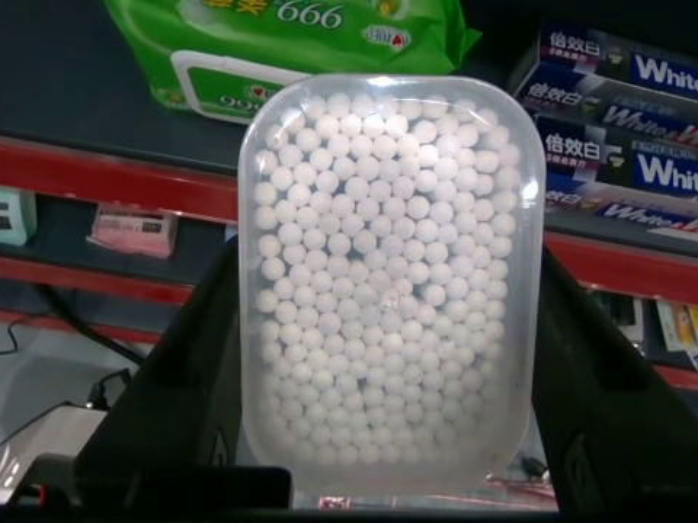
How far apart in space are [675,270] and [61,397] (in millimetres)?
1359

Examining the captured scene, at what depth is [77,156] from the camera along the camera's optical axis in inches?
13.07

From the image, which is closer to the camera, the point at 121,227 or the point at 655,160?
the point at 655,160

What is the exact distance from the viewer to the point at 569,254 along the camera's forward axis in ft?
1.218

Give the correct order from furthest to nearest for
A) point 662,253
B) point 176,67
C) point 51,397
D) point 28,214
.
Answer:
point 51,397, point 28,214, point 662,253, point 176,67

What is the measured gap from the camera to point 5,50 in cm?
35.1

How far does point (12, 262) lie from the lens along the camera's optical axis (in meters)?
0.698

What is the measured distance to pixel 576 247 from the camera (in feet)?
1.195

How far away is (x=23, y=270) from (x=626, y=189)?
0.782 meters

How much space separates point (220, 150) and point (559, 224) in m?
0.256

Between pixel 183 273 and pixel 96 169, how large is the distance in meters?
0.412

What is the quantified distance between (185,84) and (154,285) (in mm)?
496

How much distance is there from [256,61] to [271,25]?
21mm

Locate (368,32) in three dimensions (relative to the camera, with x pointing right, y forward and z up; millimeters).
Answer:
(10, 269, 128)

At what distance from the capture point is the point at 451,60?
0.274 m

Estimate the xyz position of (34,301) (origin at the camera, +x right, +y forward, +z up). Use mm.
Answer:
(-763, 1140, -97)

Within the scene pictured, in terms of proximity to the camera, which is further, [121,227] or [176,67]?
[121,227]

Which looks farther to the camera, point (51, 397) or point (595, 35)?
point (51, 397)

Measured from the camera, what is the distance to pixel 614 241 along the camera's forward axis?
0.369 m

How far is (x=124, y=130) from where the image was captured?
1.113 feet

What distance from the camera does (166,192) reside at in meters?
0.348

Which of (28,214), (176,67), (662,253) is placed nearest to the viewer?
(176,67)

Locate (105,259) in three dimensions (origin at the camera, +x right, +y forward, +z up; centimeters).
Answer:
(-37.1, 71.8, 0.3)
